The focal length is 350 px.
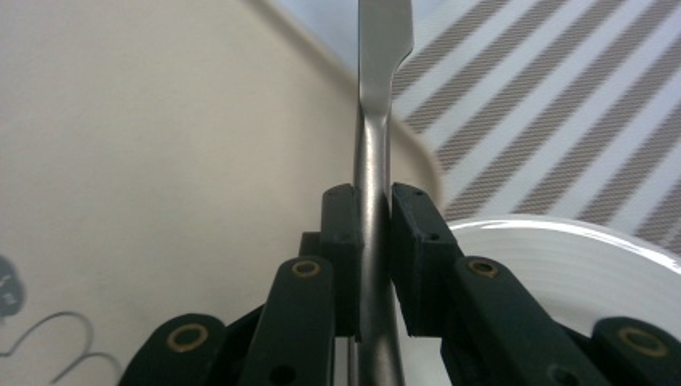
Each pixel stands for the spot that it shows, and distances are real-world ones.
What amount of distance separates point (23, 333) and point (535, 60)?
27.2cm

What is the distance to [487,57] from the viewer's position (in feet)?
0.607

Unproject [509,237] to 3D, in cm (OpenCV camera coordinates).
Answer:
(6.1, 1.6, 12.6)

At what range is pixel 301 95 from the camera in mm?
175

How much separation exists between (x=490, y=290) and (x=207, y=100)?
6.23 inches

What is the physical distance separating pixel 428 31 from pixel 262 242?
0.141 metres

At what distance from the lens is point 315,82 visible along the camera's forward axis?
0.177 meters

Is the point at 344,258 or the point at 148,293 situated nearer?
the point at 344,258

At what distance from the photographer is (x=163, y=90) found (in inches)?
6.89

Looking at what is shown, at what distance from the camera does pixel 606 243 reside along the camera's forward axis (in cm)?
12.4

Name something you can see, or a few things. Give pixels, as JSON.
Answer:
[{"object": "knife", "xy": [375, 153]}]

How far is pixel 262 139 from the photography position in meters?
0.169

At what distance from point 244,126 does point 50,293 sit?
0.363 feet

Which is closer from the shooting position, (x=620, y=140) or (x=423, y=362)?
(x=423, y=362)

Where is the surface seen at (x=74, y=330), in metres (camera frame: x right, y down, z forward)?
(-0.111, 0.058, 0.145)

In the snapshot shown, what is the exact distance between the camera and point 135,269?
152 mm

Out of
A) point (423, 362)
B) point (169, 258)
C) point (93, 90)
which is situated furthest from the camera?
point (93, 90)

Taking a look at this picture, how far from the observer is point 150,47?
0.182m
